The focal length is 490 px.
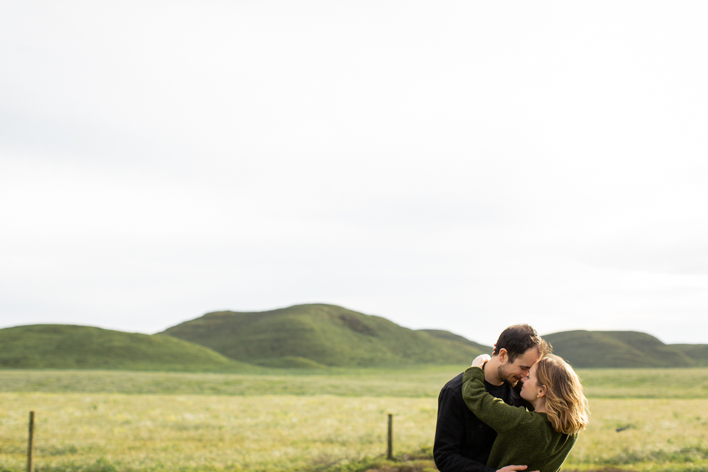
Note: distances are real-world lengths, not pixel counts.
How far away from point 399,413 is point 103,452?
17640mm

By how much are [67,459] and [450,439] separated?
53.2 ft

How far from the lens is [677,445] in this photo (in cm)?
1698

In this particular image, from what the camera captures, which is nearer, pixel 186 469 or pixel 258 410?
pixel 186 469

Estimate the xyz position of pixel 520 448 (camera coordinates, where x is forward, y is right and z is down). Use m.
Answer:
(3.45, 1.18, 1.51)

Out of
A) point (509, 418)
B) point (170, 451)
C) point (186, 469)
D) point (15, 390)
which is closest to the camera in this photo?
point (509, 418)

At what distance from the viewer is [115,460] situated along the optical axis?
50.2 ft

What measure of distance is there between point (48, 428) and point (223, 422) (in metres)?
7.72

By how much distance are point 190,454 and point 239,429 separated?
661 cm

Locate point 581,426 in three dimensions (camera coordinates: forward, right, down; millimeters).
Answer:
(3455, 1619, 1359)

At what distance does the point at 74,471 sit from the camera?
1395 cm

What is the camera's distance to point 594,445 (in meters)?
17.8

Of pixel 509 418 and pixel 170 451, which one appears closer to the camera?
pixel 509 418

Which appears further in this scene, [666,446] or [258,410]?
[258,410]

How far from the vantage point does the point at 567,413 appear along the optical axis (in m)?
3.38

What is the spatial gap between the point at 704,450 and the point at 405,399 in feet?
91.3

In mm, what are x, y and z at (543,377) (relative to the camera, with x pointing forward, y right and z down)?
(3430, 1336, 1003)

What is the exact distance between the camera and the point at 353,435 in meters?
20.7

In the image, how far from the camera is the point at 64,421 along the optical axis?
24375 mm

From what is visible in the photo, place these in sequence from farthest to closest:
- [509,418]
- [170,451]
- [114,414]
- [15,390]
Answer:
[15,390] > [114,414] > [170,451] > [509,418]

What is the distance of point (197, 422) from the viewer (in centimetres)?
2484

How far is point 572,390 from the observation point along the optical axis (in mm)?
3383

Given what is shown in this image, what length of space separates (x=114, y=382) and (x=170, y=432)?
45341 millimetres
